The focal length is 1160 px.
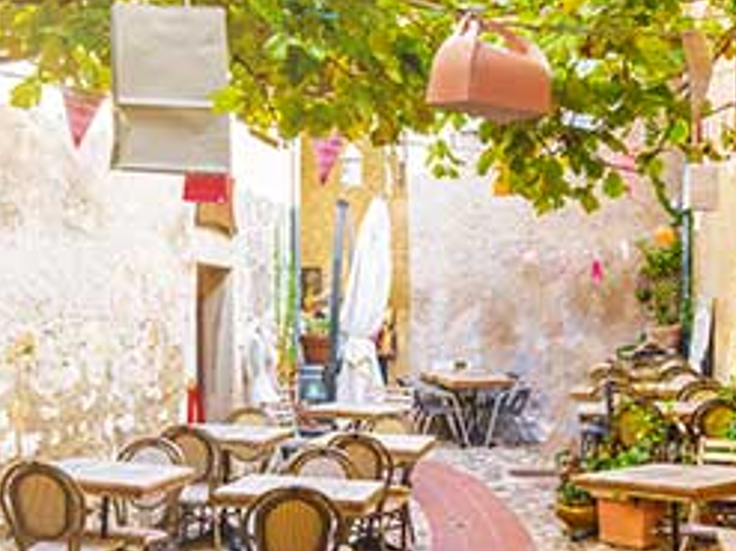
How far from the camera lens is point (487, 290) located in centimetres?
1636

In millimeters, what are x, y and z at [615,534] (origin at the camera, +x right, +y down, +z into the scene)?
(1839, 1947, 8620)

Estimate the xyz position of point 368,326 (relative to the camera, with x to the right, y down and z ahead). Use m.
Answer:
(-0.01, 0.59, 12.98)

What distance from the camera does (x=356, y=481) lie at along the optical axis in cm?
700

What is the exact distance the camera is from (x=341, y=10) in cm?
346

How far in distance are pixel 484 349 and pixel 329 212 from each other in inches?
171

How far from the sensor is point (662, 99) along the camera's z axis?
410cm

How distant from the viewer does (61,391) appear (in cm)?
724

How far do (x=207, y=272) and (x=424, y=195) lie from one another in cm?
587

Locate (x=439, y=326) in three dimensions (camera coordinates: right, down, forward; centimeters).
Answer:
(99, 75, 1646)

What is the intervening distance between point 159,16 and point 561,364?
14.1 meters

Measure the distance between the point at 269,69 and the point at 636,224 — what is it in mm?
13089

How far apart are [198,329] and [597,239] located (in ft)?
22.5

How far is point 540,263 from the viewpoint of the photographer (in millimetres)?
16259

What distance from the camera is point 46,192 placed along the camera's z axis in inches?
278

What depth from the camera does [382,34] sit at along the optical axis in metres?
3.61

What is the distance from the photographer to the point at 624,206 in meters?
16.4
